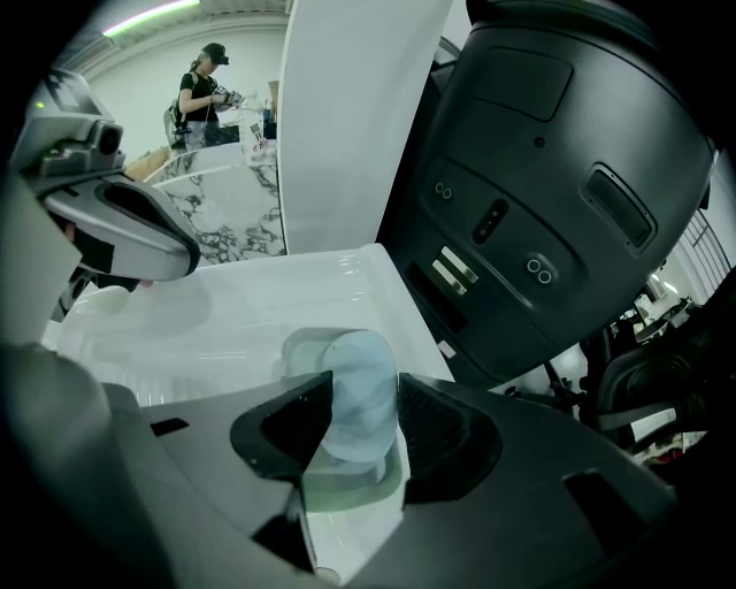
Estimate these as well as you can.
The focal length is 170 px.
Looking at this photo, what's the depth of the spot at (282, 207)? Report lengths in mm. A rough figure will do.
Looks like 316 millimeters.

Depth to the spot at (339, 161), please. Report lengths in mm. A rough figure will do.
Roughly 278 millimeters.

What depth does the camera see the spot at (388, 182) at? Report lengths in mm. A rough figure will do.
The spot at (388, 182) sits about 354 millimeters away.

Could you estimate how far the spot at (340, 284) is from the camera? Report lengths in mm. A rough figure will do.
It's roughly 178 millimeters from the lens.

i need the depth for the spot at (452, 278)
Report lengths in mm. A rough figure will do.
I'd estimate 357 millimeters.

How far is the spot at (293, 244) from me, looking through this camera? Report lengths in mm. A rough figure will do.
382 millimeters from the camera.

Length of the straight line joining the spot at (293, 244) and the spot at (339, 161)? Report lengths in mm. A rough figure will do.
It comes to 206 millimeters.

